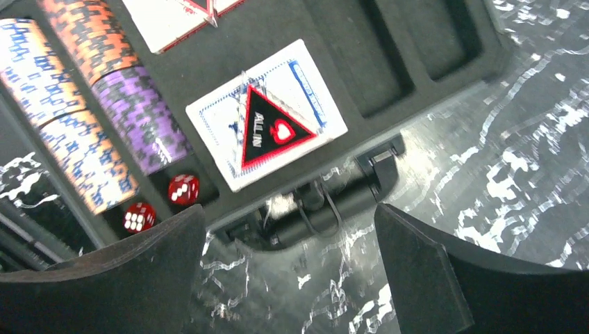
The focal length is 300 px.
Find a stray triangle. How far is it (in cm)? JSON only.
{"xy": [275, 132], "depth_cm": 19.8}
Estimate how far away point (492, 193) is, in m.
0.267
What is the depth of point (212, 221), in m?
0.224
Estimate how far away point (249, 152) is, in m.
0.203
